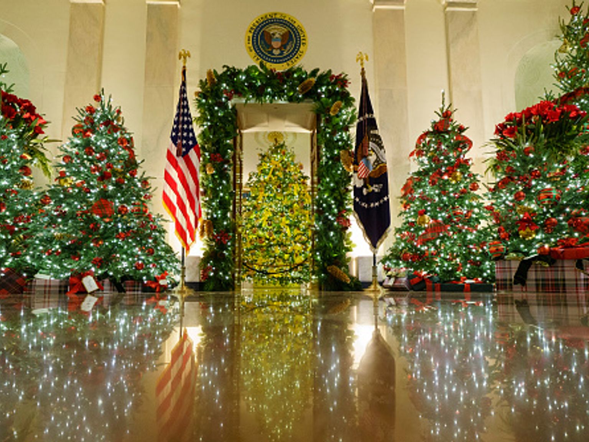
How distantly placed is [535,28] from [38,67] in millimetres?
10845

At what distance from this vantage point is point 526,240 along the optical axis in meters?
5.42

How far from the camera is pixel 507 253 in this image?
17.5 feet

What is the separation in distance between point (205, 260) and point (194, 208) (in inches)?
51.7

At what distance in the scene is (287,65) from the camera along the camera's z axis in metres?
8.84

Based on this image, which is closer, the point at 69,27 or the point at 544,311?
the point at 544,311

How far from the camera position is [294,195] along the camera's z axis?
39.7ft

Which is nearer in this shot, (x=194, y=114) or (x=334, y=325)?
(x=334, y=325)

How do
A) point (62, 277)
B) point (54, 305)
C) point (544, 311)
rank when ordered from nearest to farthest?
point (544, 311), point (54, 305), point (62, 277)

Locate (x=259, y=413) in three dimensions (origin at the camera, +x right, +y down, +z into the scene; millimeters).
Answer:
(-35, 192, 424)

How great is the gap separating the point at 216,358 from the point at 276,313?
114cm

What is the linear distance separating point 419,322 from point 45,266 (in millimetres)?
5164

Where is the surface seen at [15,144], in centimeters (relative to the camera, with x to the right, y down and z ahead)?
(-356, -98, 534)

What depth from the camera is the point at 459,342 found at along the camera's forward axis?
3.13 ft

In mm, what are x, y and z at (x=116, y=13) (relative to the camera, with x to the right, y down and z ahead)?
(-3815, -4443, 9009)

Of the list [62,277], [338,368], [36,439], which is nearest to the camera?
[36,439]

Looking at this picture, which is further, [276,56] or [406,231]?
[276,56]

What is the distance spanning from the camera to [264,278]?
1082 centimetres

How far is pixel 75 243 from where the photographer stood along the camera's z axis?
18.7 feet

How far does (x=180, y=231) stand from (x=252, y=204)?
6.10 m

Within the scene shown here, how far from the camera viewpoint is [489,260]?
661 centimetres

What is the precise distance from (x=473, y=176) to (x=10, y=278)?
6741 millimetres

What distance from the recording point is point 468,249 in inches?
265
